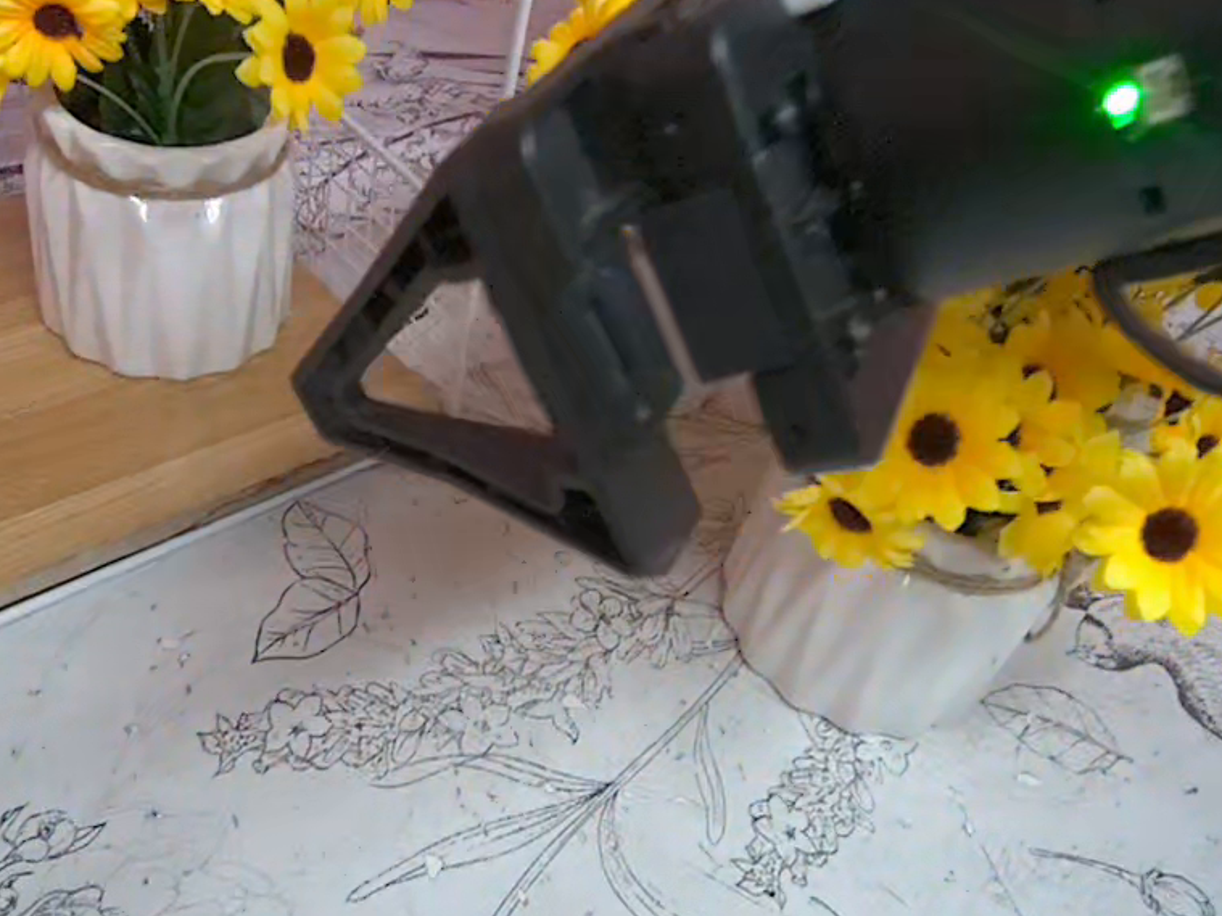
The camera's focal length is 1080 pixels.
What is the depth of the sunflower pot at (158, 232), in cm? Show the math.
Physical size: about 8.6 cm
Edge pixels: (29, 226), (291, 258)
Apparent size = sqrt((291 - 29)^2 + (258 - 226)^2) = 264 px
Distance = focal length * physical size / apparent size = 1080 * 8.6 / 264 = 35.2 cm
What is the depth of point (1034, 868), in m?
0.320
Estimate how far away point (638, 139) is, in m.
0.143
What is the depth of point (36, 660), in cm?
31.0
